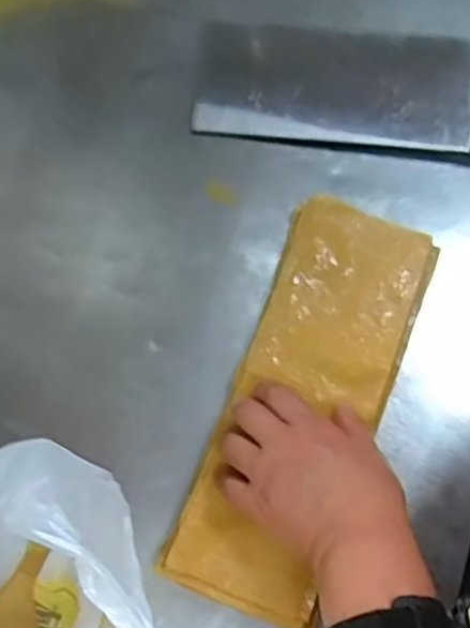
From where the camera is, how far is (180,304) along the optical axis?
1.742 ft

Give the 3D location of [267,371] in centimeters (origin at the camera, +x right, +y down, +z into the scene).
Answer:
(2.4, 4.2, 48.6)

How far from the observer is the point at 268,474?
1.331 feet

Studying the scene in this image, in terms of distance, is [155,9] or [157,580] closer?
[157,580]

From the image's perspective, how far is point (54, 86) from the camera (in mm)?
614

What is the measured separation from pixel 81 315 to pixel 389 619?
1.057 feet

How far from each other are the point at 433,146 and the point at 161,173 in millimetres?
225

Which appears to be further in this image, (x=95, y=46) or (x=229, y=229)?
(x=95, y=46)

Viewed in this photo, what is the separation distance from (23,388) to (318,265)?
240 millimetres

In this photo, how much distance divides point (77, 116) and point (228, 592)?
40.8 centimetres

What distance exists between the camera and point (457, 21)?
0.606m

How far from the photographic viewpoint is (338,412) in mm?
473

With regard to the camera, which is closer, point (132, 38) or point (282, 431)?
point (282, 431)

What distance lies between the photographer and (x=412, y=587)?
1.093 feet

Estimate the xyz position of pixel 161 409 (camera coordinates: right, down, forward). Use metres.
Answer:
(-0.055, 0.072, 0.502)

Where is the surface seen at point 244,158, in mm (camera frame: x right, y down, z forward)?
(9, -126, 569)

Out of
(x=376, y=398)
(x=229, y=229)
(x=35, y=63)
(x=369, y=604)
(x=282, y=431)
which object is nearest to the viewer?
(x=369, y=604)

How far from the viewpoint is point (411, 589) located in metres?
0.332

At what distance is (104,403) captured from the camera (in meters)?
0.507

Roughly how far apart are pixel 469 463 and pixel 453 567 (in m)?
0.074

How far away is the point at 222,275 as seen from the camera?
0.536 meters

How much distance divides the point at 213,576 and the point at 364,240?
0.900 ft

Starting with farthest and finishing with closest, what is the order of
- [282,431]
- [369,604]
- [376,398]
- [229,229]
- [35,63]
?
[35,63] → [229,229] → [376,398] → [282,431] → [369,604]
